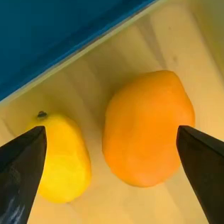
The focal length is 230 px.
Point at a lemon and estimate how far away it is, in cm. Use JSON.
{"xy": [61, 162], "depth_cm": 14.5}
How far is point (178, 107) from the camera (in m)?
0.13
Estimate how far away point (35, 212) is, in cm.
20.4
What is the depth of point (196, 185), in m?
0.09
